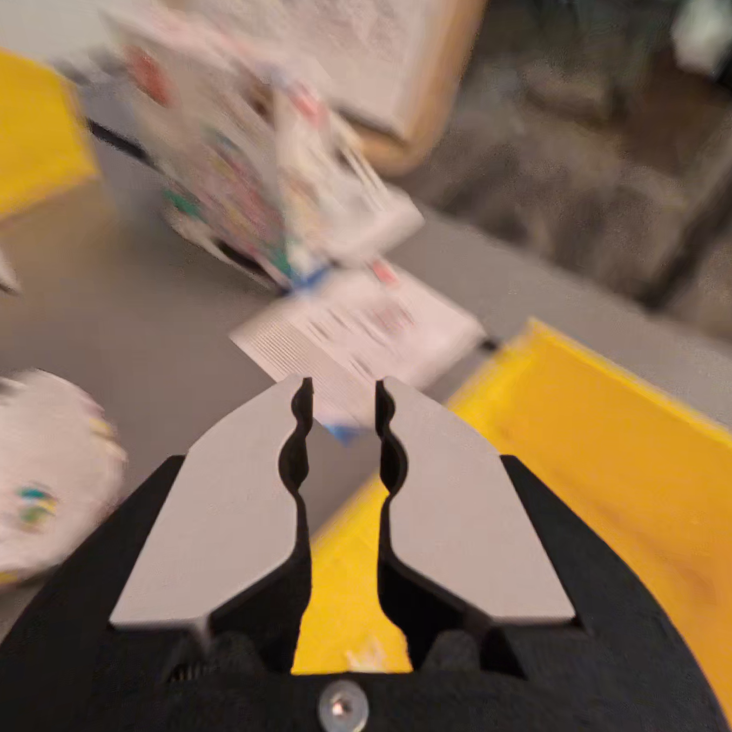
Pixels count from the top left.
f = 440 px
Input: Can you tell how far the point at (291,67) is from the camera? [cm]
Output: 33.6 cm.
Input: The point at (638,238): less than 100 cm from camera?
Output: No.
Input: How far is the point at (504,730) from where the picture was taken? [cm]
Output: Roughly 4.5 cm.
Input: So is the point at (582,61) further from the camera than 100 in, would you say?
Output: Yes.
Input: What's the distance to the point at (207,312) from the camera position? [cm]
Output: Depth: 44.0 cm.
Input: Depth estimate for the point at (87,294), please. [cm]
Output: I'd estimate 43.9 cm.
